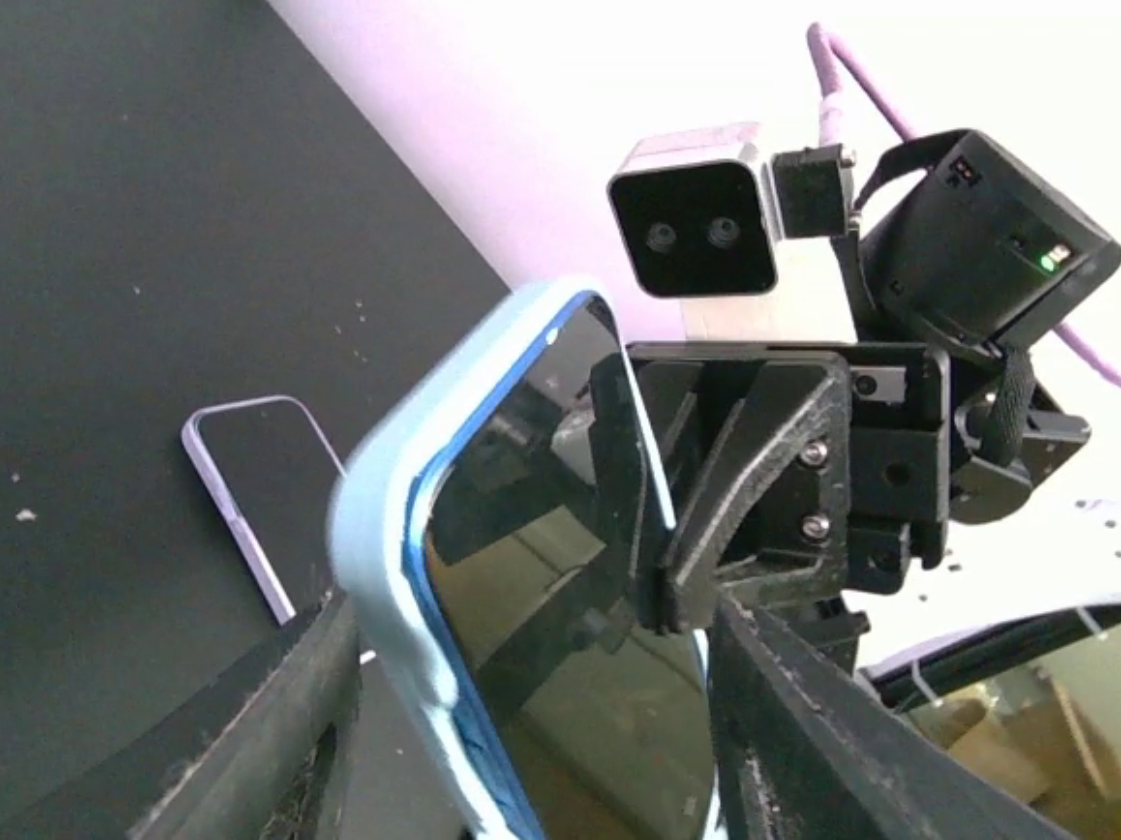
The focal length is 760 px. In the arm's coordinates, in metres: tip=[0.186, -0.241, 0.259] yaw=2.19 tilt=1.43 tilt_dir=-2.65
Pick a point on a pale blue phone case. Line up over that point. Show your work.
Pale blue phone case: at (382, 500)
Going straight down, the gripper lands at: (481, 678)
Gap right in the picture: about -0.025 m
Gap up in the picture: about 0.008 m
Picture right, in the arm's axes = (cos(yaw), sin(yaw)) = (cos(2.19), sin(2.19)) = (-0.580, 0.814)
Picture up, in the arm's axes = (-sin(yaw), cos(yaw)) = (-0.814, -0.580)
Move = gap right * picture right + gap up * picture up = -0.025 * (-0.580, 0.814) + 0.008 * (-0.814, -0.580) = (0.008, -0.025) m
Goal = tip + move = (0.186, -0.241) + (0.008, -0.025) = (0.194, -0.266) m
Distance to move = sqrt(0.008^2 + (-0.025)^2) = 0.026 m
Already lined up (within 0.02 m)? 0.026 >= 0.02, so no
